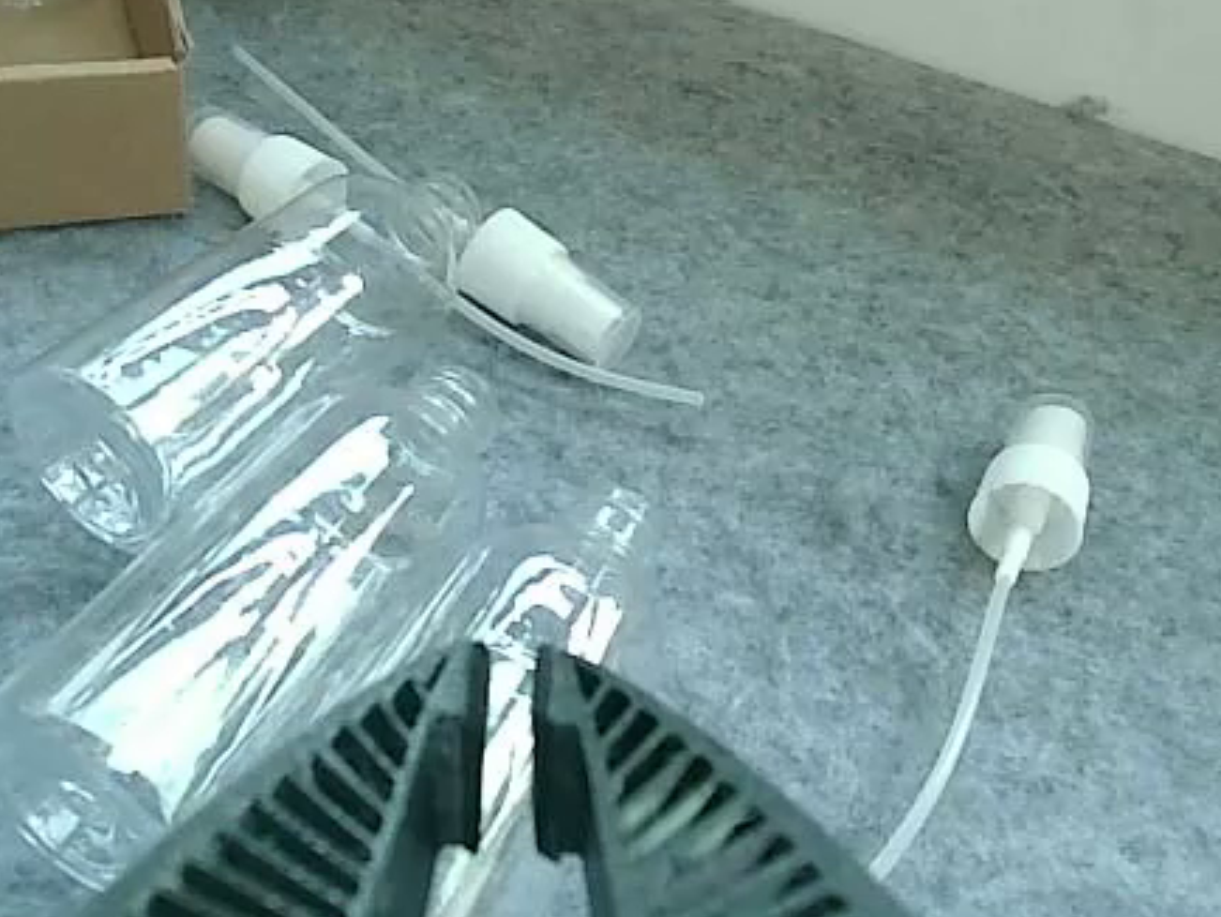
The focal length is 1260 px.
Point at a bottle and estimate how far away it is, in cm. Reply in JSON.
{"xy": [212, 637], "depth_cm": 19.9}
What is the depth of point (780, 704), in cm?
23.7
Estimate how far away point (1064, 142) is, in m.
0.401
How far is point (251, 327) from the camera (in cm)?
24.4
